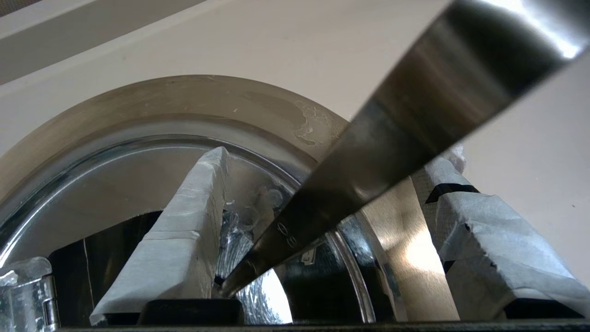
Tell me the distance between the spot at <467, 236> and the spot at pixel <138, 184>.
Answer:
15.5 centimeters.
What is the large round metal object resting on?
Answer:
It is resting on a pale, light-coloured surface.
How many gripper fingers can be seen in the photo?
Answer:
There are two gripper fingers.
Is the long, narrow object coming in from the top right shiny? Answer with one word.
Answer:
Yes
